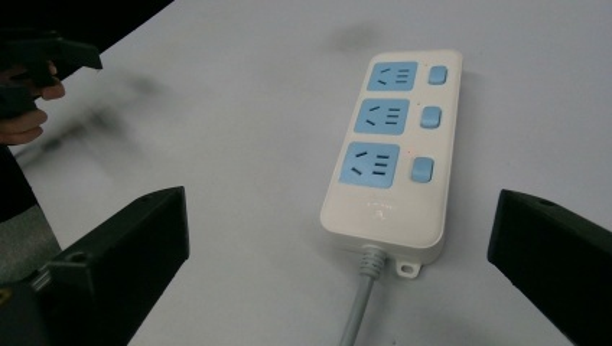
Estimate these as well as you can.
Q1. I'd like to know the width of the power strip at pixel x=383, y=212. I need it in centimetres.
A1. approx. 6.9 cm

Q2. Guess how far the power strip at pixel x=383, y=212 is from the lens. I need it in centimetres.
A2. approx. 18.1 cm

